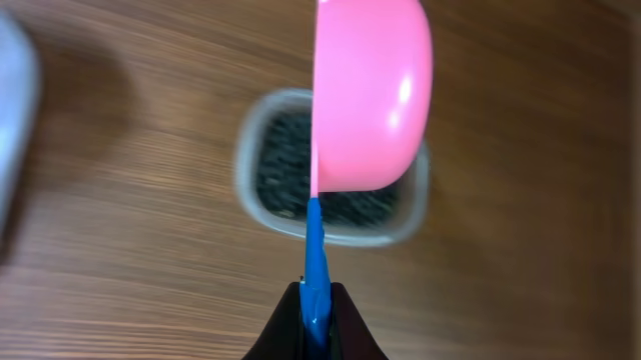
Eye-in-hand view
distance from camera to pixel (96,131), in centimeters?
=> roughly 28.2 cm
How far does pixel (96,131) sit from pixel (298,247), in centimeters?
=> roughly 21.1 cm
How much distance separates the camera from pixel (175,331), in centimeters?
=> roughly 28.3 cm
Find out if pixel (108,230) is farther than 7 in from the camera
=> yes
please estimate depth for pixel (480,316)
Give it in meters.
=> roughly 0.374 m
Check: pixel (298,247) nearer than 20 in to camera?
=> yes
